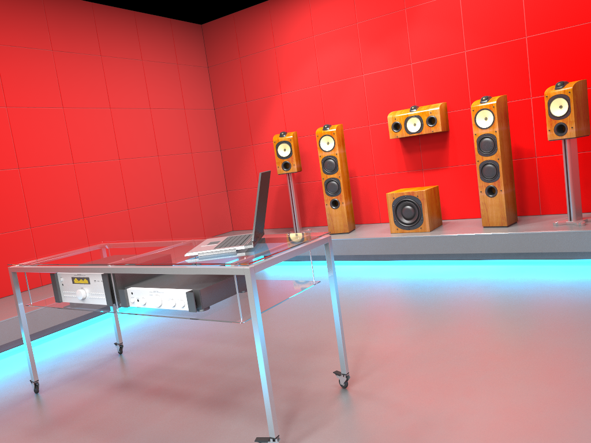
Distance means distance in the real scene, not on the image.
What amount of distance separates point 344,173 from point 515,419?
10.9 feet

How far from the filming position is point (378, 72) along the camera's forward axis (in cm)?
499

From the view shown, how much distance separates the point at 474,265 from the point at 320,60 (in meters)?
2.65

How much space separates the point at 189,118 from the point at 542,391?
15.8 ft

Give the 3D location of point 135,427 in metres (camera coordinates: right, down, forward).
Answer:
(-0.67, 0.86, 2.13)

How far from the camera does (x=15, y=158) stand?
4.19 m

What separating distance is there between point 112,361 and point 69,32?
3.20 m

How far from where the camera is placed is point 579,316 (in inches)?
105

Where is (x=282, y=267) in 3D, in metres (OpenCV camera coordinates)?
(-0.13, 0.45, 4.98)

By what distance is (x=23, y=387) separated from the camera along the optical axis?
2.76 m

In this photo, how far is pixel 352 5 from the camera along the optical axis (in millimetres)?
5015

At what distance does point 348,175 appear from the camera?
16.4 feet

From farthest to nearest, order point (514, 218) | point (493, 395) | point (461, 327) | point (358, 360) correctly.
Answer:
point (514, 218) → point (461, 327) → point (358, 360) → point (493, 395)

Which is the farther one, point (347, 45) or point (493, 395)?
point (347, 45)

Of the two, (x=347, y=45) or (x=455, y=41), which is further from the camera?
(x=347, y=45)

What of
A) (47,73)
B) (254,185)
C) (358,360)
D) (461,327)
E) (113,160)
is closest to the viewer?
(358,360)

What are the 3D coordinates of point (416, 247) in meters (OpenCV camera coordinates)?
(1.00, 0.21, 4.25)

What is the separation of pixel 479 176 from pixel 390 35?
1.69 meters

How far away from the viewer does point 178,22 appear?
5782mm

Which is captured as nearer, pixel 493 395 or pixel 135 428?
pixel 493 395

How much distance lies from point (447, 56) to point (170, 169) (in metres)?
3.04

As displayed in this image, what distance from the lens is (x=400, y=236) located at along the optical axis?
431 centimetres

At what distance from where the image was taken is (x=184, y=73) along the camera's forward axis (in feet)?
19.1
